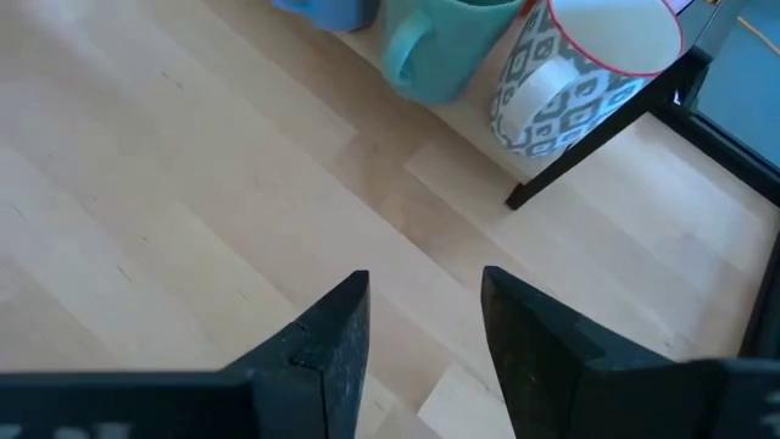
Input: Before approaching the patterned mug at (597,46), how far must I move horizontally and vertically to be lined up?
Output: That's 10.0 cm to the right and 6.9 cm up.
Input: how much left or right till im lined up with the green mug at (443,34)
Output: 2.1 cm to the right to line up with the green mug at (443,34).
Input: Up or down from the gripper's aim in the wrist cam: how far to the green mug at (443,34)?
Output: Move 7.7 cm up.
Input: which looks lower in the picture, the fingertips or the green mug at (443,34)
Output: The fingertips are lower in the picture.
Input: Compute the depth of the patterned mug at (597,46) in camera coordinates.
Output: 20.7 cm.
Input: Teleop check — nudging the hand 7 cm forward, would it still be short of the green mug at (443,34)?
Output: yes
